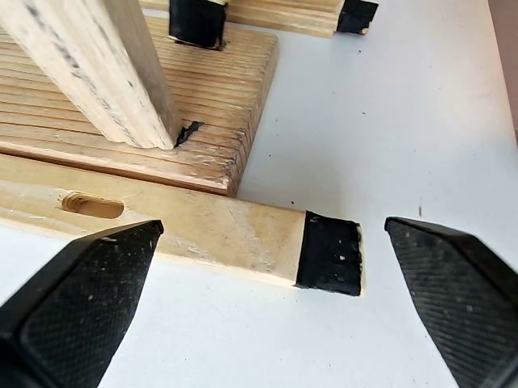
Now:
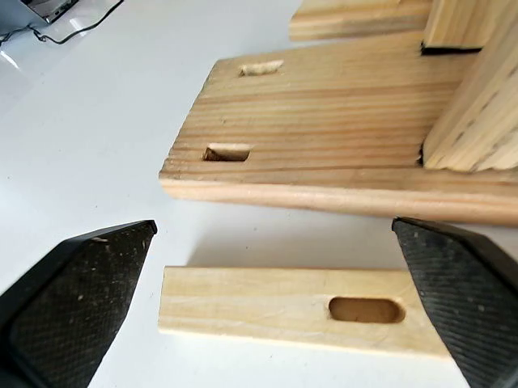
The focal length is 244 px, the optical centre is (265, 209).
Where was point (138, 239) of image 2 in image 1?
on the gripper
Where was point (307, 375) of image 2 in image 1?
hidden
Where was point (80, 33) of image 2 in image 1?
out of view
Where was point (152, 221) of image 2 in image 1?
on the gripper
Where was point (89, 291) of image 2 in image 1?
on the gripper
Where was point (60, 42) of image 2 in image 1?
out of view
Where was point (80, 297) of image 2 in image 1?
on the gripper
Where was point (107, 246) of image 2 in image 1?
on the gripper
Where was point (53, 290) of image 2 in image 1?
on the gripper
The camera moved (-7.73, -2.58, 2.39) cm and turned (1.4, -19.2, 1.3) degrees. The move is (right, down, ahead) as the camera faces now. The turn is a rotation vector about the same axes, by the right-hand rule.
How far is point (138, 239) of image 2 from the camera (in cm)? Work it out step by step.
Same point in image 1: it moves with the camera, so can't triangulate
Estimated depth ≈ 8.7 cm
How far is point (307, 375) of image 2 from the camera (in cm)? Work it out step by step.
Same point in image 1: hidden, so can't triangulate
Estimated depth ≈ 11.7 cm
